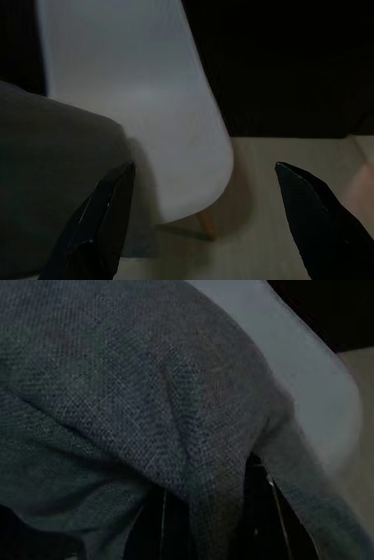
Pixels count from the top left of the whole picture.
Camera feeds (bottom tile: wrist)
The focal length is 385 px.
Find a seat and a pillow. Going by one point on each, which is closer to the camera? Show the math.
Seat: pixel (293, 352), depth: about 56.7 cm
Pillow: pixel (68, 382), depth: about 8.7 cm
Compare the depths: 8.7 < 56.7
Closer: pillow
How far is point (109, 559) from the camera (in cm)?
12.0
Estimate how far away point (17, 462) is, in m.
0.107
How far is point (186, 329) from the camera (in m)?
0.100
